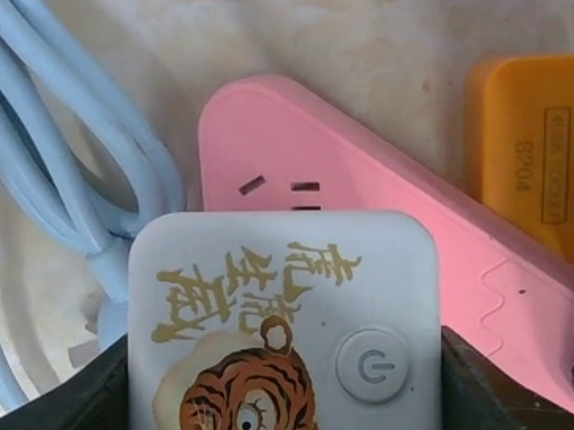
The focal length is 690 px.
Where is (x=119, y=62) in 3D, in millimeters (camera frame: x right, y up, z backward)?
(-49, 44, -201)

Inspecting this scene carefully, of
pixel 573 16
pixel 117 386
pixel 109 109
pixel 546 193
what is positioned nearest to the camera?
pixel 117 386

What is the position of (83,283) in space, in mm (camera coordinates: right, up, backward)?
(-63, -21, -211)

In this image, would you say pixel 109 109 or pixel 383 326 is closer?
pixel 383 326

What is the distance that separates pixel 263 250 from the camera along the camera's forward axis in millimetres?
123

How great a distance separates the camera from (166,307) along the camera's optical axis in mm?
120

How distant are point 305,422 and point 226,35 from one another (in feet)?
0.42

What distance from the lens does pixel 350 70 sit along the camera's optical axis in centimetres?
21.4

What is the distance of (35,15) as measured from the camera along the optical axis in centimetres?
17.3

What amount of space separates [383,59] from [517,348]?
3.81 inches

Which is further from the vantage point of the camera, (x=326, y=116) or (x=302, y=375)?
(x=326, y=116)

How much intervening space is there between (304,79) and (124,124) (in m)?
0.06

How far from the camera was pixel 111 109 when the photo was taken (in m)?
0.17

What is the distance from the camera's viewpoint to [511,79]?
191 mm

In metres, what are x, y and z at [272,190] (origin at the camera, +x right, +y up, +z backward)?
(-0.004, 0.006, -0.177)

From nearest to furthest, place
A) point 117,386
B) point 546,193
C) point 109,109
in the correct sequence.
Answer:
point 117,386 < point 109,109 < point 546,193

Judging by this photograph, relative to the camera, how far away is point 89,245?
185 mm

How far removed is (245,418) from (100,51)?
0.12 metres

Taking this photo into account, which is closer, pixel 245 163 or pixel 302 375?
pixel 302 375

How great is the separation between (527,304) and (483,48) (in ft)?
0.29

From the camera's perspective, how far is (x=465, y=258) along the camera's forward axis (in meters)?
0.17

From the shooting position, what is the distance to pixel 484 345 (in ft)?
0.58
